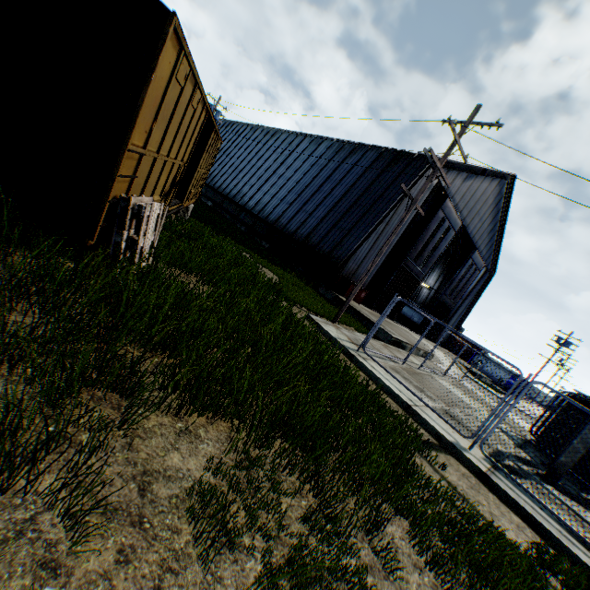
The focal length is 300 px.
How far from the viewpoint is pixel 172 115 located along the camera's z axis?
535 cm

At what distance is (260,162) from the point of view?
1250 inches

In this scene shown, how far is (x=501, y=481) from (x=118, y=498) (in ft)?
24.1

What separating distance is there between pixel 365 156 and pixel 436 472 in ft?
75.3

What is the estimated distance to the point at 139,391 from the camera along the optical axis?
2678 millimetres

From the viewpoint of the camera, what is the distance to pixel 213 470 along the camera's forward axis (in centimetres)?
253

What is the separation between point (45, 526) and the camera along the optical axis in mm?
1646

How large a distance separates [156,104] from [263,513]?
5.43m

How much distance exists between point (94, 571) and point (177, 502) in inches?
24.3

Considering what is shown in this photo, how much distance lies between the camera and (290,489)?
291 cm

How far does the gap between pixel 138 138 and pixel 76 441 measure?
4.12 metres

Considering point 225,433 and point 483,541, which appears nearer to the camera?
point 225,433

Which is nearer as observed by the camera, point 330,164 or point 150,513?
point 150,513

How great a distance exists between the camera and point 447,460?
599cm

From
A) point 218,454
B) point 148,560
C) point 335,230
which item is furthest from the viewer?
point 335,230

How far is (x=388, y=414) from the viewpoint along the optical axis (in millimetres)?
5801

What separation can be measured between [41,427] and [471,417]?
12.2m

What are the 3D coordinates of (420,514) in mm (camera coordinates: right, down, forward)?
(1483, 2591, 3477)

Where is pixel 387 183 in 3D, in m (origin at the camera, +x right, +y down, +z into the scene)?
(6.43, -7.71, 20.47)

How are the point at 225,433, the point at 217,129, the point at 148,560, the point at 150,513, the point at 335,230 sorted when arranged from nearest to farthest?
1. the point at 148,560
2. the point at 150,513
3. the point at 225,433
4. the point at 217,129
5. the point at 335,230

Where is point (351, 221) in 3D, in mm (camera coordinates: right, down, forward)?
(3949, -5105, 20547)

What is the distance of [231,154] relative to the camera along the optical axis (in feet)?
121
